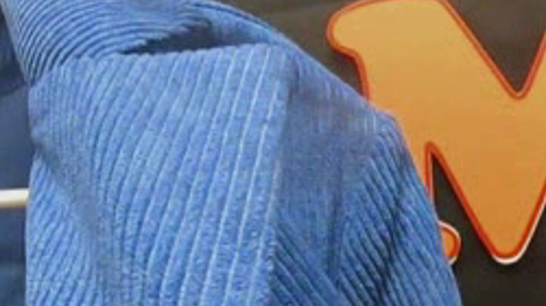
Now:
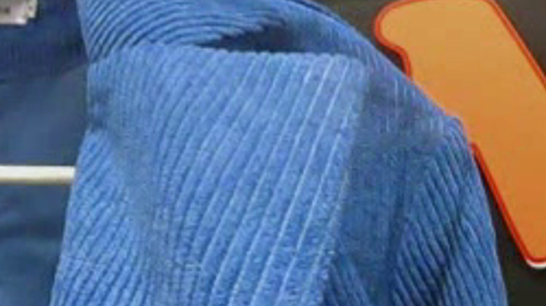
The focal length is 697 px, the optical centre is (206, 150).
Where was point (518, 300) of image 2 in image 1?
[476, 293]
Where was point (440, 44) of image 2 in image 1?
[392, 46]
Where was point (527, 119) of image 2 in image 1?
[484, 115]
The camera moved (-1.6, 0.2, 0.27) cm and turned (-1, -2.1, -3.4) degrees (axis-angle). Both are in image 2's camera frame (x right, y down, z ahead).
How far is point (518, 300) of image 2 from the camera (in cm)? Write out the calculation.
Match in image 1: (476, 293)
Lens distortion: too large to triangulate
Estimated depth ≈ 65.6 cm
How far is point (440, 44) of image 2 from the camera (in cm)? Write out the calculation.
Match in image 1: (392, 46)
Lens distortion: too large to triangulate
Estimated depth ≈ 72.7 cm
